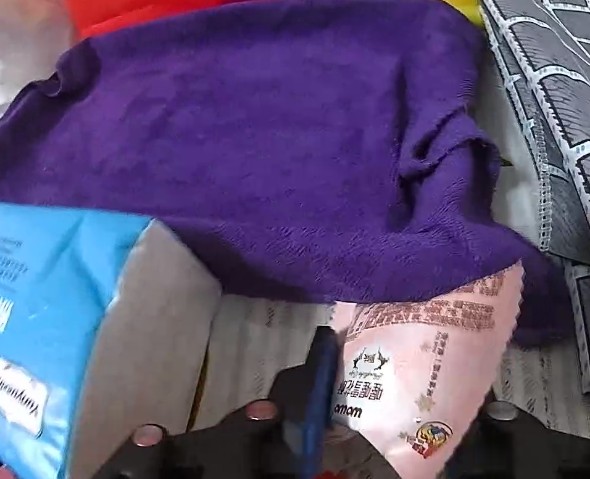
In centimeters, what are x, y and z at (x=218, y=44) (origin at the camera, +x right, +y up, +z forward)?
(-6.7, 14.9, 26.6)

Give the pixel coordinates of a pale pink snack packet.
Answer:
[424, 365]

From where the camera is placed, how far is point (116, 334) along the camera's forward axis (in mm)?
90

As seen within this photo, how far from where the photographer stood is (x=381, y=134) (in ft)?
0.551

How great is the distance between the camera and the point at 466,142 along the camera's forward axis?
0.120 metres

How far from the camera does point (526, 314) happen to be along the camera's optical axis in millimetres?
107

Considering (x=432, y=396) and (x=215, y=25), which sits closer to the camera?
(x=432, y=396)

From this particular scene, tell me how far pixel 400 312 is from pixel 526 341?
0.191 ft

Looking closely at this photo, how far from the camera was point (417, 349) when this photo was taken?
7.9 cm

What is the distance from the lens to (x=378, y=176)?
0.504ft

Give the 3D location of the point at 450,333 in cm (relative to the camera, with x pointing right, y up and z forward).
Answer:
(3.3, -2.1, 7.6)

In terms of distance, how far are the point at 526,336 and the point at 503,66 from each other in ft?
0.542

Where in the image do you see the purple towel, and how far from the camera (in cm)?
(250, 143), 19.4 cm

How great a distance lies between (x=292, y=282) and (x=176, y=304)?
39 millimetres

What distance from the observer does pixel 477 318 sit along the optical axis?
0.075m

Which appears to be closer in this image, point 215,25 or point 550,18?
point 550,18

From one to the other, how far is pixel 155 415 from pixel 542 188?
0.529ft

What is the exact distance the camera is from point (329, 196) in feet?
0.513

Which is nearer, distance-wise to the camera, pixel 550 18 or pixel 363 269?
pixel 363 269
